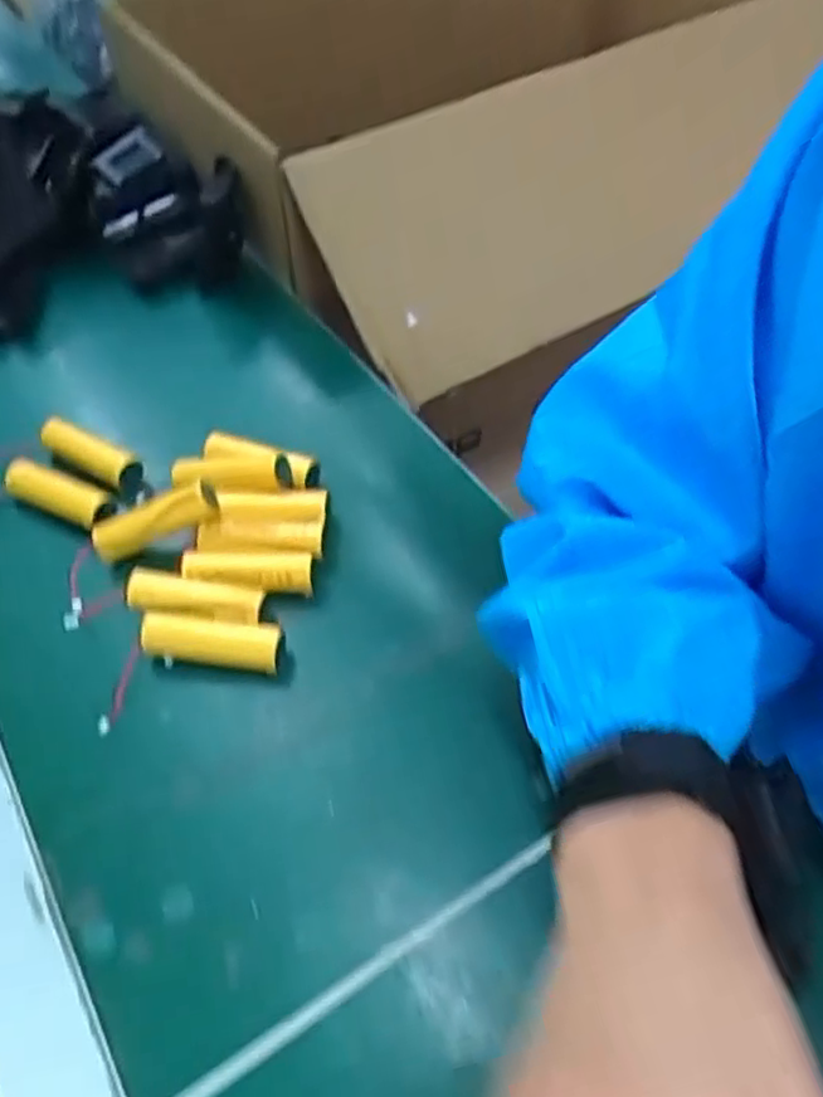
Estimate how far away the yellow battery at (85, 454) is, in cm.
51.4
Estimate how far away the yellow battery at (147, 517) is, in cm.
45.8
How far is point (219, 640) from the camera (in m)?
0.414
